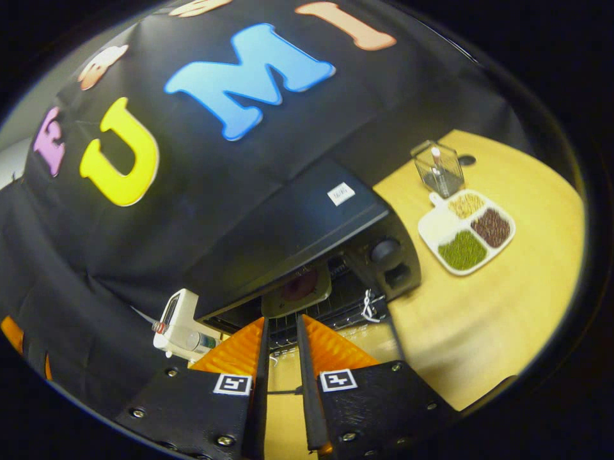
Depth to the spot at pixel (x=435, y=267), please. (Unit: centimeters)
around 29.3 centimeters
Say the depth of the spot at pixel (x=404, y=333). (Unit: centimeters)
around 24.7 centimeters
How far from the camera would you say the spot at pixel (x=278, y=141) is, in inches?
around 16.9 inches
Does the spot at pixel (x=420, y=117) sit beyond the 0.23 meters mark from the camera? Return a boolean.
true
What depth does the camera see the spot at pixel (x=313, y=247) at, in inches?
around 8.8 inches
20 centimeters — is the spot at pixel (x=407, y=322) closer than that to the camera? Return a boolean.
false
